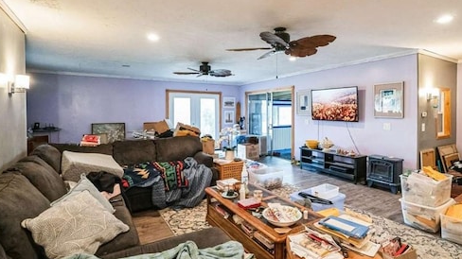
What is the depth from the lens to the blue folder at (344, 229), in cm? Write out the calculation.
Edge pixels: (318, 222), (367, 233)
True size parallel to the image plane ≈ 36.0 cm
Size in pixels = √((367 − 318)² + (233 − 222)²) = 50 px
Focal length ≈ 250 px
Distance from the camera = focal length × true size / size in pixels = 250 × 36.0 / 50 = 180.0 cm
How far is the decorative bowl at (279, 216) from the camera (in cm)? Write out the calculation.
Edge pixels: (262, 216), (302, 216)
True size parallel to the image plane ≈ 33.1 cm
Size in pixels = 302 − 262 = 40 px
Distance from the camera = focal length × true size / size in pixels = 250 × 33.1 / 40 = 206.9 cm
